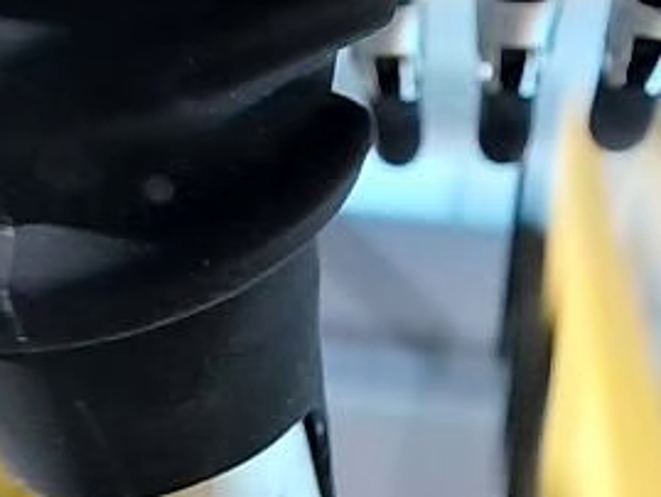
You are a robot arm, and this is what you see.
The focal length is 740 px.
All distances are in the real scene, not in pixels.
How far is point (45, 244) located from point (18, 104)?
Around 14 mm.

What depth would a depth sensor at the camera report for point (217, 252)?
Around 68 mm.

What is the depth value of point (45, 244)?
Around 66 mm.

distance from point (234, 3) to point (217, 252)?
Around 22 mm.

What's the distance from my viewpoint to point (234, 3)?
Around 59 mm.

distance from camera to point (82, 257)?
Around 66 mm.

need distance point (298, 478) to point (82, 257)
Around 43 mm.

